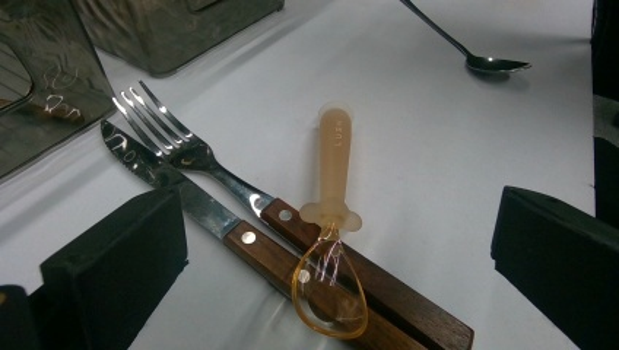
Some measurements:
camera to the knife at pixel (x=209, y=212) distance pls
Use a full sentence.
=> In camera coordinates, the knife at pixel (x=209, y=212) has a depth of 0.144 meters.
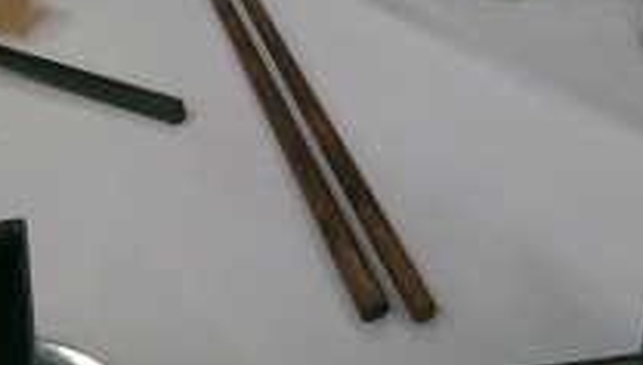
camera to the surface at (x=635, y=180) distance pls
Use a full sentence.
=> In camera coordinates, the surface at (x=635, y=180) has a depth of 0.170 meters.
